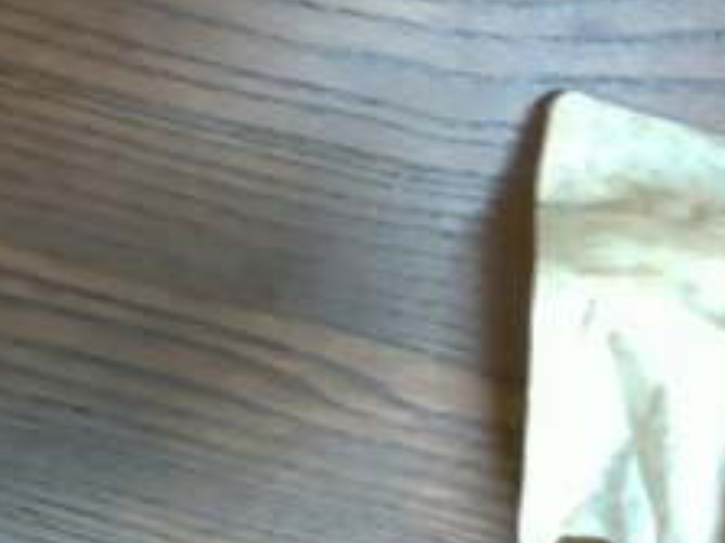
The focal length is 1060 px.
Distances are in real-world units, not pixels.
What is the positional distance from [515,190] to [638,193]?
0.084 ft

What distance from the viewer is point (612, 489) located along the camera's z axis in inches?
9.04

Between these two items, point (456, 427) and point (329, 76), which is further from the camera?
point (456, 427)

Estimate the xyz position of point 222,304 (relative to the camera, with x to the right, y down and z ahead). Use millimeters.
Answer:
(-32, 7, 239)

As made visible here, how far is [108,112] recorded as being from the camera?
0.23 metres

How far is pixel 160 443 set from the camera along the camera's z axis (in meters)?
0.24

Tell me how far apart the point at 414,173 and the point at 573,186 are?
34 mm

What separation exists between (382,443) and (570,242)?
2.52 inches

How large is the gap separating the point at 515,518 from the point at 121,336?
0.10 metres

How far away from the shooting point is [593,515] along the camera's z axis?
232 millimetres

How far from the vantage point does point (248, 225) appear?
236mm

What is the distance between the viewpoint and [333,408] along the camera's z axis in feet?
0.81

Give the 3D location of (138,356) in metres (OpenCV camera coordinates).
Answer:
(-0.052, 0.019, 0.239)

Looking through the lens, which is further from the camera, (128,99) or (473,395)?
(473,395)

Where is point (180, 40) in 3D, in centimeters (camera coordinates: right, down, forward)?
(-4.0, -5.0, 22.6)

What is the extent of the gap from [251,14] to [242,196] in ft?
0.13

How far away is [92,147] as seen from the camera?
228 millimetres

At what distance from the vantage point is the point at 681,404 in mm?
218

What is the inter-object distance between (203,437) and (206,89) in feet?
0.26

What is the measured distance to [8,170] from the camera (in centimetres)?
22.6
